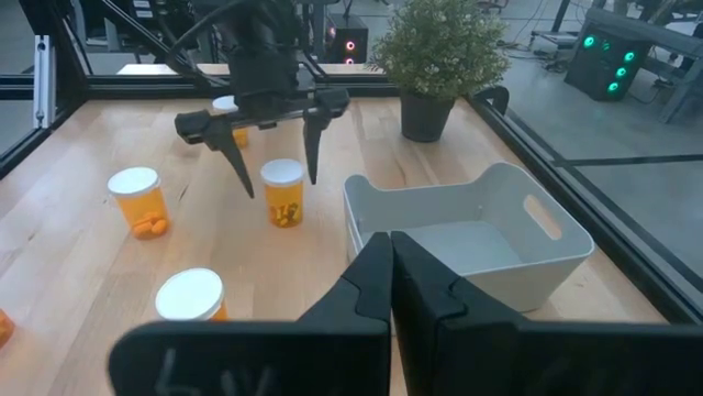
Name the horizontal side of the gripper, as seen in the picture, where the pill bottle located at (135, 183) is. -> left
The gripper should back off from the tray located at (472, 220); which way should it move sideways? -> left
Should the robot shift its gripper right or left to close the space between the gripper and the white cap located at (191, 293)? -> left
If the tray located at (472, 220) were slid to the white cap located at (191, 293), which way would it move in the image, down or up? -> down
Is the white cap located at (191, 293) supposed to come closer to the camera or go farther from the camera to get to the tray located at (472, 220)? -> farther
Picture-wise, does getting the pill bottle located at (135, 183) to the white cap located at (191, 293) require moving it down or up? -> down
